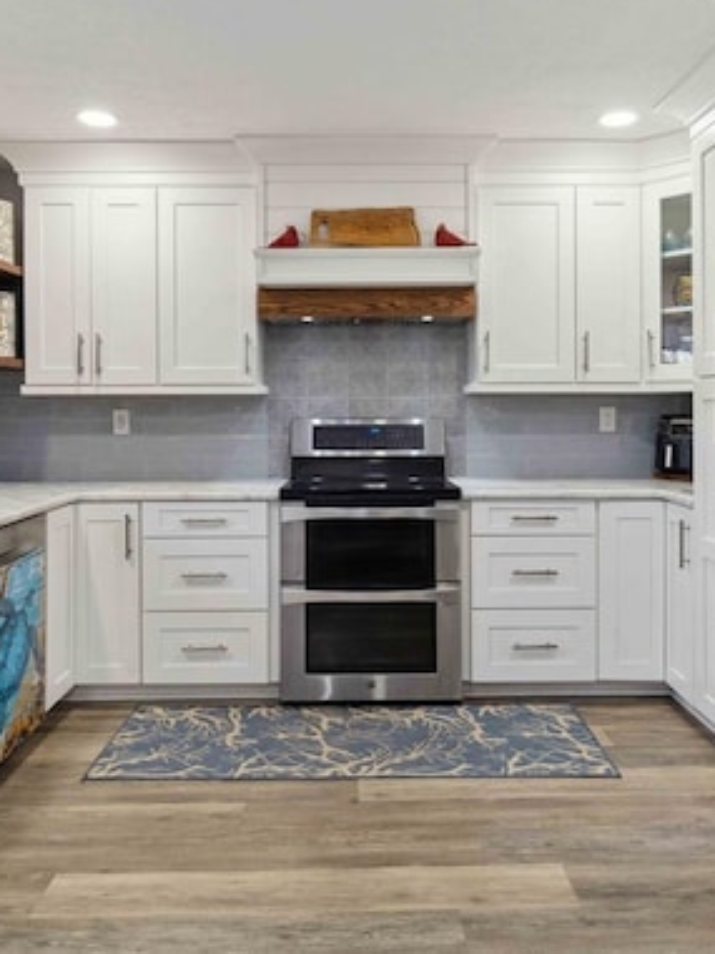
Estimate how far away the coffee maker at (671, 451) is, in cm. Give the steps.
Edge pixels: (674, 414), (672, 479)
Real size ~ 30.5 cm
Size in pixels = sqrt((674 - 672)**2 + (479 - 414)**2) = 65 px
Focal length ~ 790 px
Distance from the camera = focal length * real size / size in pixels = 790 * 30.5 / 65 = 370.7 cm
